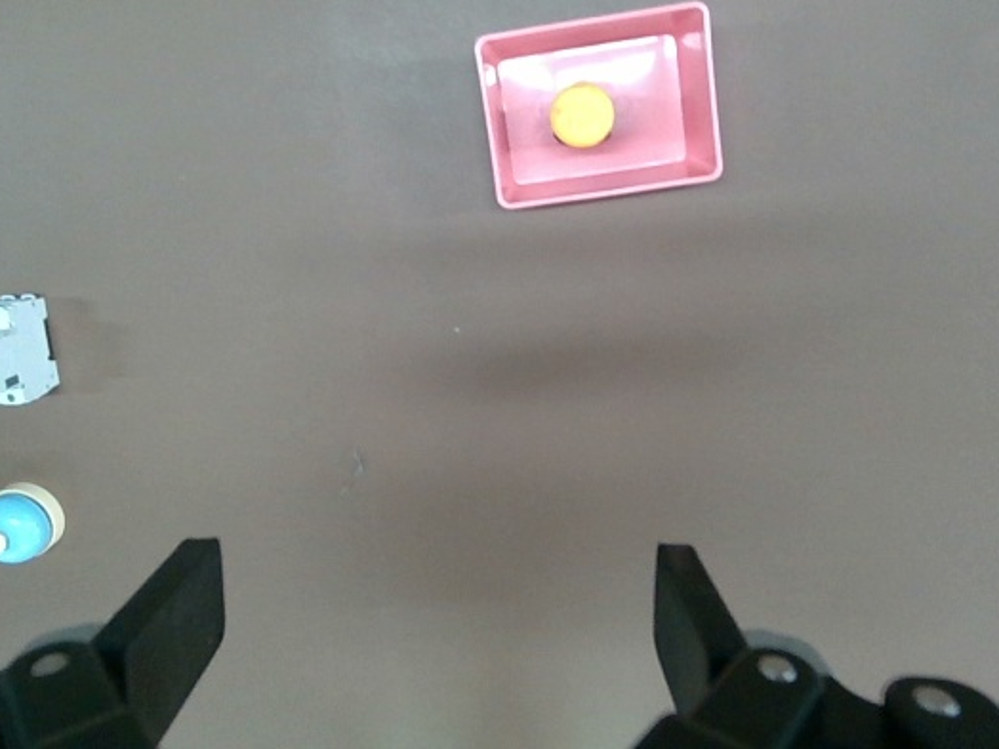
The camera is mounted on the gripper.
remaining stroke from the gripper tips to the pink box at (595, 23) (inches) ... 12.7
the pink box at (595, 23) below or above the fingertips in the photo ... above
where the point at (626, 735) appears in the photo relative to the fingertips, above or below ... below
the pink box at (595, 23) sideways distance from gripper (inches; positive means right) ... 3.0
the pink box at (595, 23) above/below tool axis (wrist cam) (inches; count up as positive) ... 7.6
